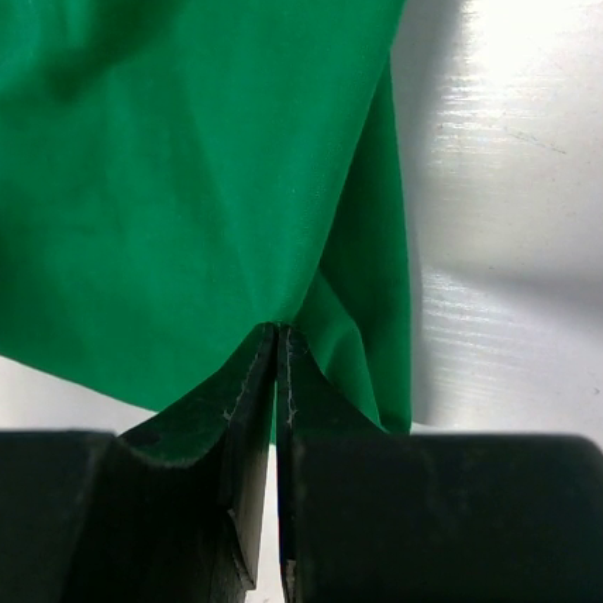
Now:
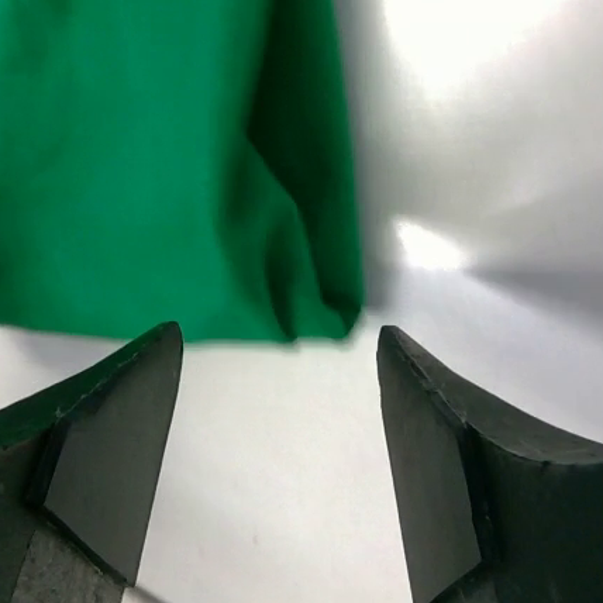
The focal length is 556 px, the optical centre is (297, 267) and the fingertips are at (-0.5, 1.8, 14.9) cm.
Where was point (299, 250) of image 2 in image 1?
[359, 367]
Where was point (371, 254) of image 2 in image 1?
[419, 380]
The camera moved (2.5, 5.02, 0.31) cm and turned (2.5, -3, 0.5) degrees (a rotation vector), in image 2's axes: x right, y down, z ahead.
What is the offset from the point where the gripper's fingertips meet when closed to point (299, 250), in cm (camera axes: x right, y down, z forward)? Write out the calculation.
In image 1: (359, 367)
Lens distortion: small
Corrected for the turn = (359, 367) rotated by (-2.5, 3, -0.5) degrees = (390, 392)
Disparity in y = 392 − 250 = 142 px
Pixels from centre = 392 − 267 = 125 px
Depth = (focal length × move down − pixels from centre × move ahead) ÷ disparity = (556 × 5.02 − 125 × 0.31) ÷ 142 = (2791.12 − 38.75) ÷ 142 = 2752.37 ÷ 142 = 19.4 cm
Right of the camera = (x − centre x) × depth ÷ focal length = (299 − 297) × 19.4 ÷ 556 = 0.1 cm
Down from the camera = (y − centre y) × depth ÷ focal length = (250 − 267) × 19.4 ÷ 556 = -0.6 cm
Offset = (right, down, depth) − fingertips = (0.1, -0.6, 19.4) − (-0.5, 1.8, 14.9) = (0.6, -2.4, 4.5) cm
Between the fingers? no
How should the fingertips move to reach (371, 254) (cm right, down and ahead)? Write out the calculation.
In image 1: (419, 380)
Lens distortion: small
Corrected for the turn = (419, 380) rotated by (-2.5, 3, -0.5) degrees = (452, 406)
Disparity in y = 406 − 254 = 152 px
Pixels from centre = 406 − 267 = 139 px
Depth = (focal length × move down − pixels from centre × move ahead) ÷ disparity = (556 × 5.02 − 139 × 0.31) ÷ 152 = (2791.12 − 43.09) ÷ 152 = 2748.03 ÷ 152 = 18.1 cm
Right of the camera = (x − centre x) × depth ÷ focal length = (371 − 297) × 18.1 ÷ 556 = 2.4 cm
Down from the camera = (y − centre y) × depth ÷ focal length = (254 − 267) × 18.1 ÷ 556 = -0.4 cm
Offset = (right, down, depth) − fingertips = (2.4, -0.4, 18.1) − (-0.5, 1.8, 14.9) = (2.9, -2.2, 3.2) cm
Between the fingers? no
